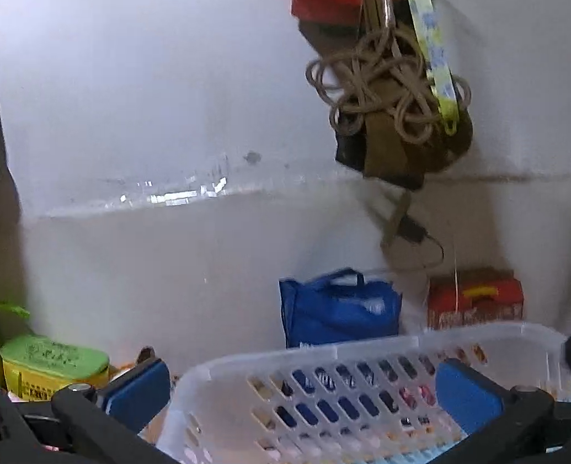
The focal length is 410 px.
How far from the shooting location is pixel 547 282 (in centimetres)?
100.0

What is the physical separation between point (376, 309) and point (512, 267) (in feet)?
1.48

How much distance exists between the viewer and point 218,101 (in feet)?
3.00

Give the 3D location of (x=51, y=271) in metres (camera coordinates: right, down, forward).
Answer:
(-0.598, 0.089, 0.923)

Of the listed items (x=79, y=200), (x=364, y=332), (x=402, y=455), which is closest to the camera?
(x=402, y=455)

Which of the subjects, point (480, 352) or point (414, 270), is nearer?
point (480, 352)

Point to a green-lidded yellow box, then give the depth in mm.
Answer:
(53, 366), 816 mm

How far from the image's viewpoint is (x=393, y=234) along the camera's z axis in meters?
0.94

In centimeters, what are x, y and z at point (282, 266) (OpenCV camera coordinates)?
(-0.7, 8.0, 95.7)

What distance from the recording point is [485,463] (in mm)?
60

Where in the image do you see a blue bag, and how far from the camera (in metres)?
[337,305], 0.847 metres

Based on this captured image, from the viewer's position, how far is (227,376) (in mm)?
276

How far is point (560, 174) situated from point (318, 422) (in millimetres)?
1063

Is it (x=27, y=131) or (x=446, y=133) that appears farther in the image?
(x=27, y=131)

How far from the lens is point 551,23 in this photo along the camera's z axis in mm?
920

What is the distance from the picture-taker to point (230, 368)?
10.94 inches

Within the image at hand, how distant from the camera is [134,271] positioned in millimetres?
937

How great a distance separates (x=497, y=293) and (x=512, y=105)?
1.666 feet

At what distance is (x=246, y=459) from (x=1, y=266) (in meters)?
0.97
